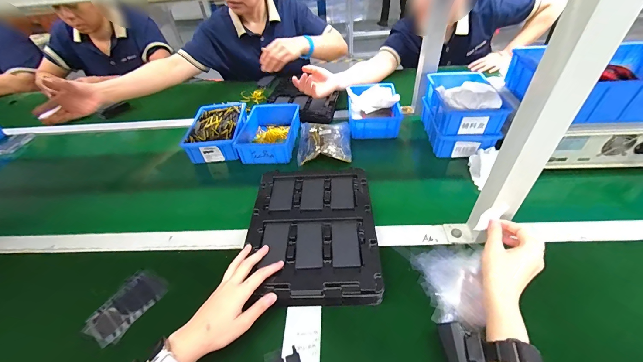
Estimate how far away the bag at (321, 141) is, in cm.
70.7
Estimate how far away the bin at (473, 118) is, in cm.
66.5
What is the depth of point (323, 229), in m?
0.486
